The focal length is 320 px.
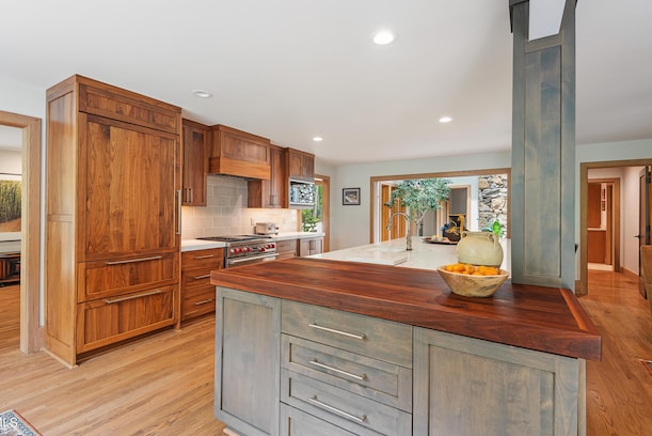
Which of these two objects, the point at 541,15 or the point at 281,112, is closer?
the point at 541,15

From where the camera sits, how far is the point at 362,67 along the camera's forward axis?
2355mm

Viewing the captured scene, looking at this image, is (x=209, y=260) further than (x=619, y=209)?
No

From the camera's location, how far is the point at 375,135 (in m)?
4.37

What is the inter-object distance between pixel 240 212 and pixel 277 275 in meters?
3.30

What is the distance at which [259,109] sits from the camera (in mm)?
3319

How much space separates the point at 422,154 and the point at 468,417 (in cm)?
512

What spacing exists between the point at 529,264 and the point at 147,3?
2.28 m

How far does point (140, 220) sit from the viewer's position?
9.45 ft

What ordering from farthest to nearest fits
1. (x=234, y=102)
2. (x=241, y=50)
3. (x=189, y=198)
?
(x=189, y=198)
(x=234, y=102)
(x=241, y=50)

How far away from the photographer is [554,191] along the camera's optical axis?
1.42m

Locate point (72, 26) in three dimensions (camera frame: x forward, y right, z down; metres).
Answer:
(1.84, -1.47, -1.11)

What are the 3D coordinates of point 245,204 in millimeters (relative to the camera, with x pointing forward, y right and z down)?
(4906, -1230, -206)

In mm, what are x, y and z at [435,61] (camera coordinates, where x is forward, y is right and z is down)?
(2245, 771, -1099)

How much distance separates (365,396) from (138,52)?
2.47m

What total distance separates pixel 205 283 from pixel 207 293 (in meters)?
0.12

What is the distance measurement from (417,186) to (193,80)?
6.55 metres

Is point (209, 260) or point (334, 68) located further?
point (209, 260)

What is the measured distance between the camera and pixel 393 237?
855 centimetres

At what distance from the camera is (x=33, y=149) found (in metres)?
2.71

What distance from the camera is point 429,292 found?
137 centimetres

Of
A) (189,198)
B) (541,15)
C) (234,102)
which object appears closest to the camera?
(541,15)

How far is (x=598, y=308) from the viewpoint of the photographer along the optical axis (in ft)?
14.0
